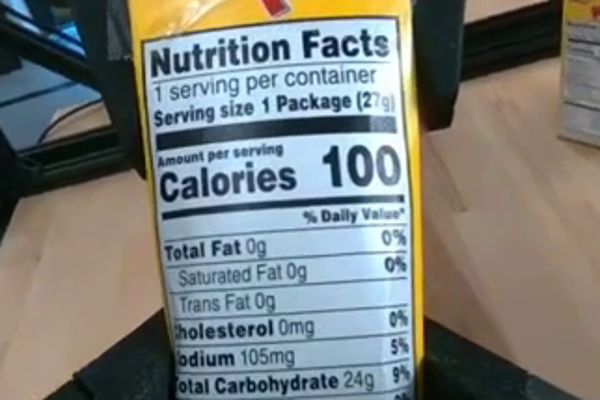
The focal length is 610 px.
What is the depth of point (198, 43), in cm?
8.2
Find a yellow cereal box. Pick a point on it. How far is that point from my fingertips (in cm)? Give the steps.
Where the fingertips would meet: pixel (290, 325), depth ~ 10.9 cm
Yellow cereal box: pixel (274, 205), depth ~ 8.1 cm
Ahead = object depth - fingertip depth = 8.1 - 10.9 = -2.8 cm
Right of the fingertips ~ -0.5 cm
Down from the fingertips ~ -2.1 cm
Straight-line distance = sqrt(ahead**2 + right**2 + down**2) = sqrt((-2.8)**2 + (-0.5)**2 + (-2.1)**2) = 3.5 cm
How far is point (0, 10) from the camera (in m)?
0.533
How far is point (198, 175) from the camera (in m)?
0.083
